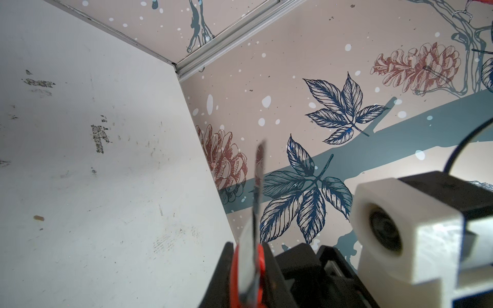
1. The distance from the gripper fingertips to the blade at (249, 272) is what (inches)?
Straight-line range from the fingertips to the blade at (249, 272): 0.9 inches.
